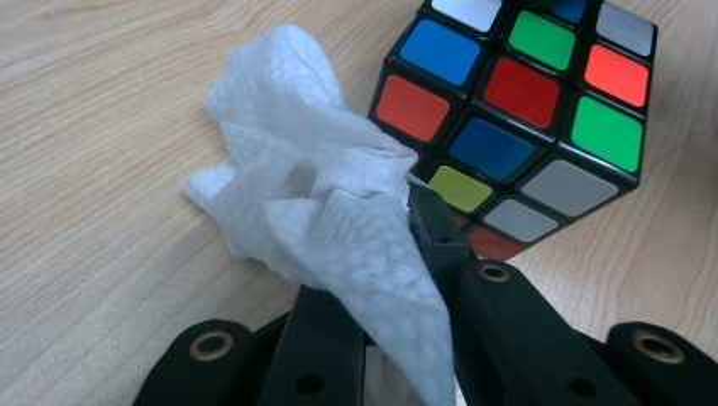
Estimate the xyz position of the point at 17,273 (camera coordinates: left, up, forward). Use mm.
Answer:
(89, -19, 95)

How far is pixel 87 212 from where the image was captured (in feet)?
0.343

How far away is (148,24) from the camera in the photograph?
0.137 metres

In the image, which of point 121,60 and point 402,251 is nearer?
point 402,251

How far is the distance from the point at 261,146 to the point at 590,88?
7.7cm

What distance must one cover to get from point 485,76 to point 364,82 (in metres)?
0.074

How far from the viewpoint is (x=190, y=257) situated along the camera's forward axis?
0.104 m

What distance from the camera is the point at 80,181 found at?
0.354 feet

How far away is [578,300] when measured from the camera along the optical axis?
0.388 feet

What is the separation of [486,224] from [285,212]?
0.058 meters

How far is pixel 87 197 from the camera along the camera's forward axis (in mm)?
106

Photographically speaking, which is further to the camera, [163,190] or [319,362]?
[163,190]

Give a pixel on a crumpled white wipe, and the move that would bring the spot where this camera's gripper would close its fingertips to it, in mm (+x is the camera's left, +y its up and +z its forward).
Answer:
[324, 210], offset (17, 5, -38)

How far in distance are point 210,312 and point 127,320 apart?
0.021m

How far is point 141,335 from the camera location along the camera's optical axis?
0.307 ft

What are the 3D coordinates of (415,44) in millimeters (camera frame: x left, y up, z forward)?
(-12, 33, 76)

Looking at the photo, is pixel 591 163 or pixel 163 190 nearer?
pixel 591 163

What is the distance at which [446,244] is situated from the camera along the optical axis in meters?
0.071
